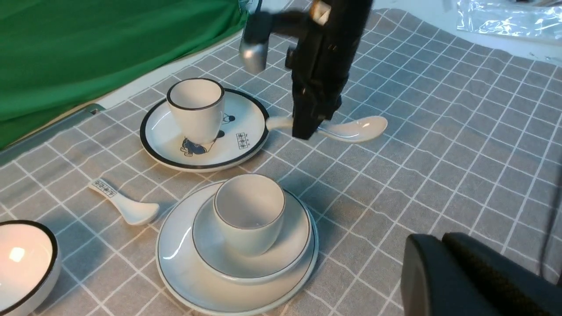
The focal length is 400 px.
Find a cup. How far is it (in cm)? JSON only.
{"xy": [248, 202], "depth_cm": 42.4}
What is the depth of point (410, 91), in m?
0.70
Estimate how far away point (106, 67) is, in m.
0.66
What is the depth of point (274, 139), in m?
0.60
